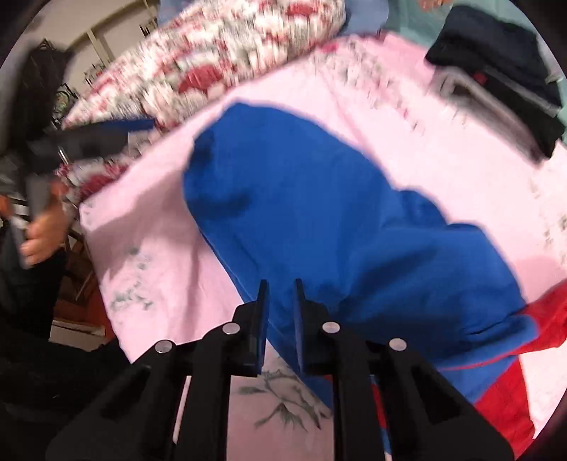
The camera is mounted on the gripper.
Depth of the surface at [115, 131] from the viewer, in mm? Reply in plain English. -> Seen from the camera, the surface at [115, 131] lies at a depth of 84mm.
How far is the surface at [403, 376] from me, looking through this camera, in mm? Reply in plain English. -> The surface at [403, 376] sits 49mm from the camera.
The surface at [224, 292] and the surface at [214, 276]: distance, in mm? Reply in plain English. -> The surface at [224, 292] and the surface at [214, 276] sit about 17mm from each other.
Can you tell me which is farther away, the surface at [224, 292] or the surface at [393, 255]? Reply in plain English. -> Of the surface at [224, 292] and the surface at [393, 255], the camera is farther from the surface at [224, 292].
